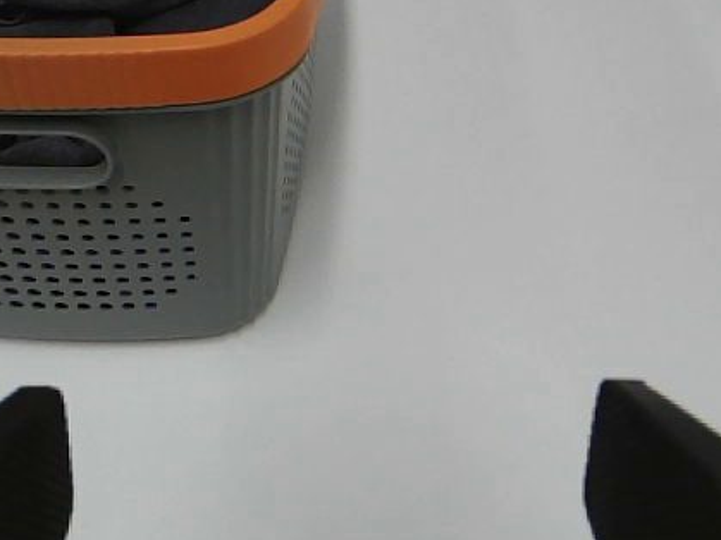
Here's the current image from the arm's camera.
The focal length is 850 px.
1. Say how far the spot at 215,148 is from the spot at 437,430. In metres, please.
Approximately 0.179 m
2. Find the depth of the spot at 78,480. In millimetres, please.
Approximately 381 mm
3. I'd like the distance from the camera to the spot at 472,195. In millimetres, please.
Approximately 513 mm
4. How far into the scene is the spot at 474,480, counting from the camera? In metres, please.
Approximately 0.397 m
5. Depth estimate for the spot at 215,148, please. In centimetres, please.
Approximately 31.9 cm
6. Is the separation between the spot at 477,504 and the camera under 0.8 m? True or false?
True
